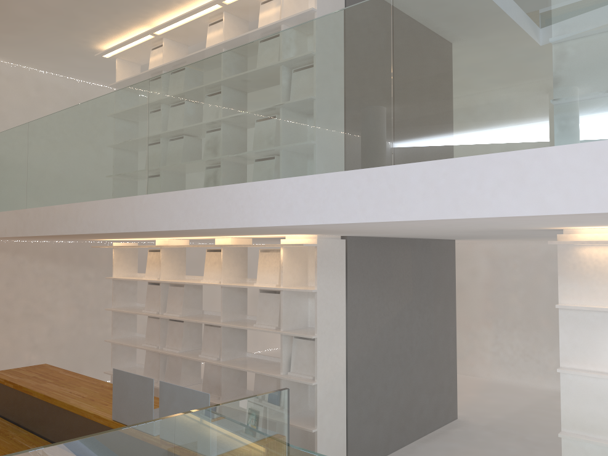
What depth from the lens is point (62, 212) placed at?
399 cm

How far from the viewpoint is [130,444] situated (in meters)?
2.08

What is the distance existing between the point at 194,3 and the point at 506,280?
5.10 metres

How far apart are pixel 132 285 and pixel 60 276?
1.33m

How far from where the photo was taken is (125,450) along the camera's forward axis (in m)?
2.06

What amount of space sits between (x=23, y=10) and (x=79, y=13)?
0.49 m

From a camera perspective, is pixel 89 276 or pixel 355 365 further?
pixel 89 276

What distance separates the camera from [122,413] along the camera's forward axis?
137 inches

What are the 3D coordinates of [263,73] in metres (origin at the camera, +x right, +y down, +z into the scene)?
(-0.21, -0.80, 2.81)

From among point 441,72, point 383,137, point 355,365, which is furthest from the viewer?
point 355,365

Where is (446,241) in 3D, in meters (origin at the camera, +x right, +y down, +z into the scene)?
(1.43, 0.13, 5.49)

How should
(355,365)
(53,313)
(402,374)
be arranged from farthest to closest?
(53,313), (402,374), (355,365)

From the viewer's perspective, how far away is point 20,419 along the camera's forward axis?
4488 millimetres

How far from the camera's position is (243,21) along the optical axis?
495 cm

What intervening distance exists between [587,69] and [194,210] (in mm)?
1980

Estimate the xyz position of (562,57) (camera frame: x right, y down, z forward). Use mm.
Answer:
(882, -581, 1858)

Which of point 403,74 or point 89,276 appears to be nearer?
point 403,74

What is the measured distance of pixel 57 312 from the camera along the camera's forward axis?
6688 millimetres

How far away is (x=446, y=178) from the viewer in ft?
6.58

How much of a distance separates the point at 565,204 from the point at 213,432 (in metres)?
1.66

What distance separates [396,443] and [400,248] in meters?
1.67

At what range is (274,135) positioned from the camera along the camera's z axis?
2748 millimetres

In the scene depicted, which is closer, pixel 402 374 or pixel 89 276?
pixel 402 374
